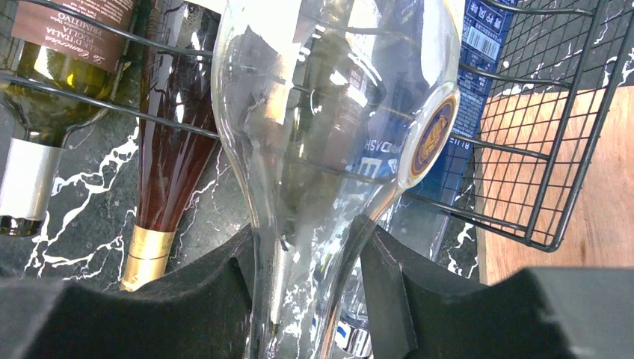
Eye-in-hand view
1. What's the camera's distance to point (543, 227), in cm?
29.8 centimetres
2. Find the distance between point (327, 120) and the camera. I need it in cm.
9.3 centimetres
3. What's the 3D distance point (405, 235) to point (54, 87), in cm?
24.7 centimetres
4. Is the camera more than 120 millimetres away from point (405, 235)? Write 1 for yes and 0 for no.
1
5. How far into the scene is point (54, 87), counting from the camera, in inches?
7.9 inches
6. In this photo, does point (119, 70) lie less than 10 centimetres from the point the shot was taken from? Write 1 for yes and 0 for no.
0
